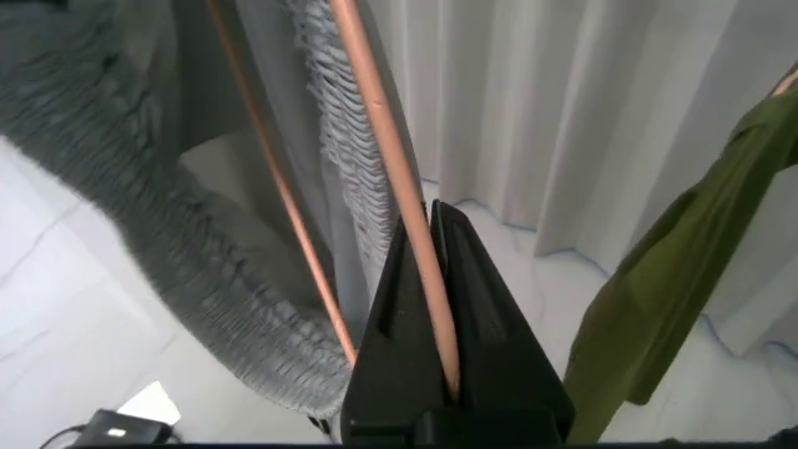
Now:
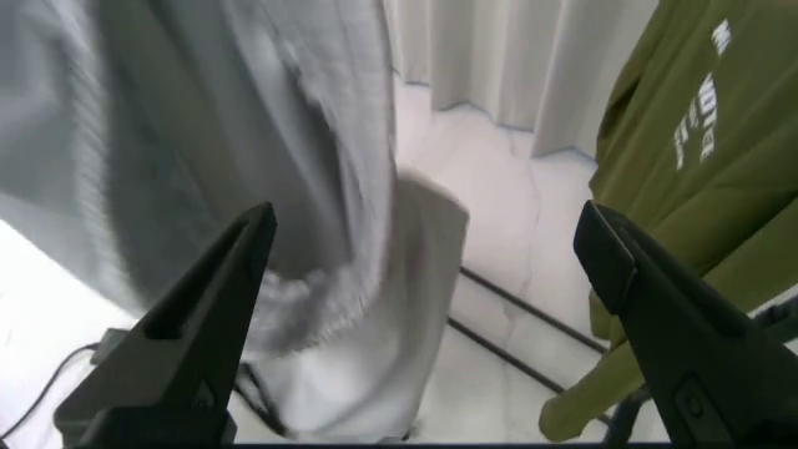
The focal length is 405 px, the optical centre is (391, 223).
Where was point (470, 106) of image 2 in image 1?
[476, 204]
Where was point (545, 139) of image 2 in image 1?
[547, 239]
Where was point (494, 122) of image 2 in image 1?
[498, 221]
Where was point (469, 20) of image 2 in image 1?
[477, 130]
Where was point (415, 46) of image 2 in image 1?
[426, 148]
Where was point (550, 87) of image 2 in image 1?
[551, 194]
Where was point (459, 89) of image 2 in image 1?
[465, 189]
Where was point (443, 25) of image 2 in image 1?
[453, 132]
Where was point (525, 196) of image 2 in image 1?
[529, 294]
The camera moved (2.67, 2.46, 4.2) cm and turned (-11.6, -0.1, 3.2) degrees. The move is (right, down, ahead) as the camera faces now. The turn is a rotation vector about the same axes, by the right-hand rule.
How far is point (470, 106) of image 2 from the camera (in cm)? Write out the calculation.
Match in image 1: (476, 204)
Lens distortion: small
With the camera's turn undone = (476, 204) rotated by (11.6, 0.1, -3.2) degrees = (476, 115)
Parallax in y = 115 - 106 = 9 px, too small to triangulate
Depth by eye ≈ 152.2 cm
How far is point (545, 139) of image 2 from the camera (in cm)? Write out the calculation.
Match in image 1: (547, 239)
Lens distortion: small
With the camera's turn undone = (547, 239) rotated by (11.6, 0.1, -3.2) degrees = (548, 147)
Parallax in y = 147 - 139 = 8 px, too small to triangulate
Depth by eye ≈ 127.3 cm
